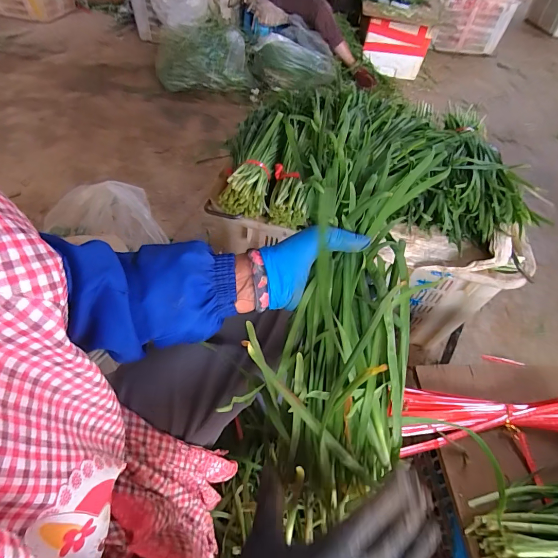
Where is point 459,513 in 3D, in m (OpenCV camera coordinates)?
(0.234, 0.305, 0.454)

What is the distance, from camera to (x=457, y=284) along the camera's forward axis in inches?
28.12

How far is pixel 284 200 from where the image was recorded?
0.647 metres

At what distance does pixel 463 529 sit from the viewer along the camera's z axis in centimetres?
44.4

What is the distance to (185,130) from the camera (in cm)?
151.4

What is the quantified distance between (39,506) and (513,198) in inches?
30.41

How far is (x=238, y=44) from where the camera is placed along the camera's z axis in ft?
5.671

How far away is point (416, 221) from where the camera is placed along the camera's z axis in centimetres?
65.7

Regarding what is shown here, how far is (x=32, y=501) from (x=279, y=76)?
2017mm

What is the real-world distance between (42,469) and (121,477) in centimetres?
17.9

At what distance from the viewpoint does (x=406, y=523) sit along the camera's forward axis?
261 mm

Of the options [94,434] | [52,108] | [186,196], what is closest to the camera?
[94,434]

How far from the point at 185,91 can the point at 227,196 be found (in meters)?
1.413

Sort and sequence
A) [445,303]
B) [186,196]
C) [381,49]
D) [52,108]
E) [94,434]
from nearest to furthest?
[94,434]
[445,303]
[186,196]
[52,108]
[381,49]

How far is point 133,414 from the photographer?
39.2cm

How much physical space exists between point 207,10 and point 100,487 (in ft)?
7.632

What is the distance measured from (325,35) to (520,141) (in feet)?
4.094

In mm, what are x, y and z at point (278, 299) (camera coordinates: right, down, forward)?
(-1, 20, 340)

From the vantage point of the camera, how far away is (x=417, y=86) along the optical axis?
208.9 cm

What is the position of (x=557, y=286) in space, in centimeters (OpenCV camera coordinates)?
(90.8, 2.5, 114.1)

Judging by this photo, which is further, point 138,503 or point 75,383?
point 138,503

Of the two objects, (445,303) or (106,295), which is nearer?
(106,295)

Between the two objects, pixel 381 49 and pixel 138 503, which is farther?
pixel 381 49
